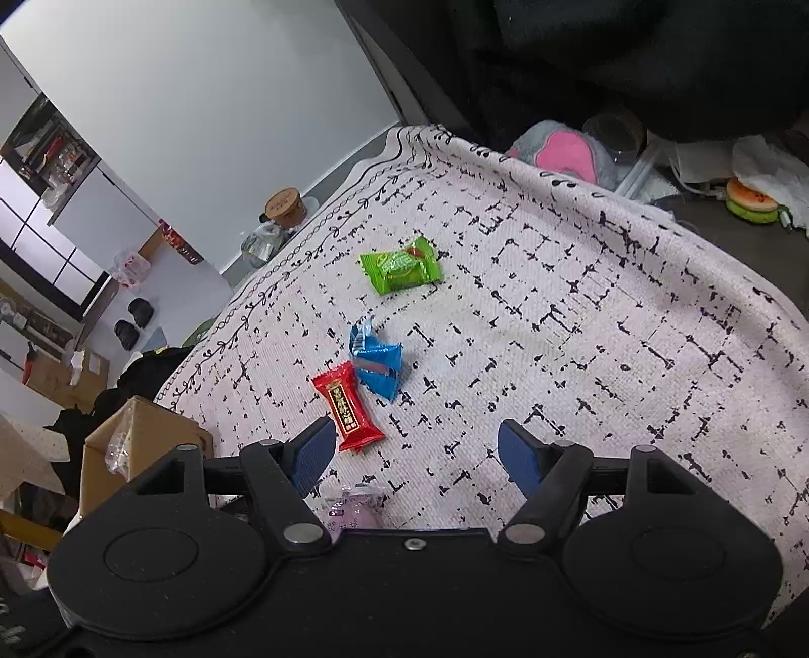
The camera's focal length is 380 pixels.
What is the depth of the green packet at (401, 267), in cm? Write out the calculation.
True size ≈ 5.7 cm
Edges: (368, 277), (436, 257)
Apparent size = sqrt((436 - 368)^2 + (277 - 257)^2) = 71 px
Distance from the camera = focal length * true size / apparent size = 380 * 5.7 / 71 = 30.5 cm
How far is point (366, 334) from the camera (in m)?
0.270
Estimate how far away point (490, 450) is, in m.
0.221
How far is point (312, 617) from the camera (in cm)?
3.8
